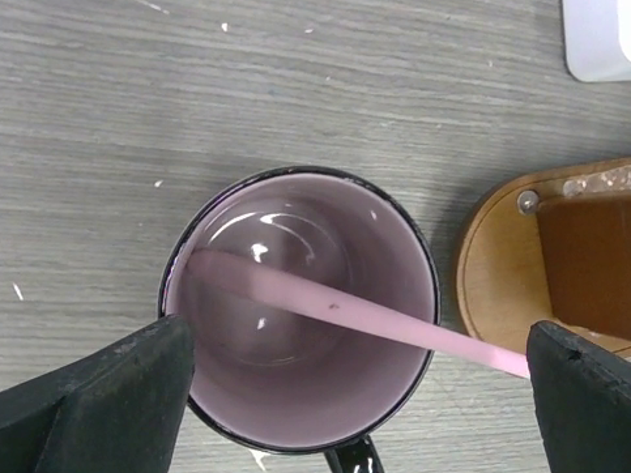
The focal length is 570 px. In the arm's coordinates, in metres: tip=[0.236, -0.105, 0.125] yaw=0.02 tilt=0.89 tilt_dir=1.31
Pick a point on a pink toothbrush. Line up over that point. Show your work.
Pink toothbrush: at (277, 289)
Spot straight below the gripper: (314, 311)
Error right in the picture ≈ -0.012 m
Error up in the picture ≈ 0.007 m
Picture right, in the arm's axes = (cos(yaw), sin(yaw)) = (cos(0.02), sin(0.02)) = (1.000, 0.020)
Picture up, in the arm's axes = (-sin(yaw), cos(yaw)) = (-0.020, 1.000)
Move = error right × picture right + error up × picture up = -0.012 × (1.000, 0.020) + 0.007 × (-0.020, 1.000) = (-0.012, 0.007) m
Goal = tip + move = (0.236, -0.105) + (-0.012, 0.007) = (0.224, -0.098) m
Length of the move = √((-0.012)² + 0.007²) = 0.014 m
Lined up before the move (within 0.02 m)? 0.014 < 0.02, so yes
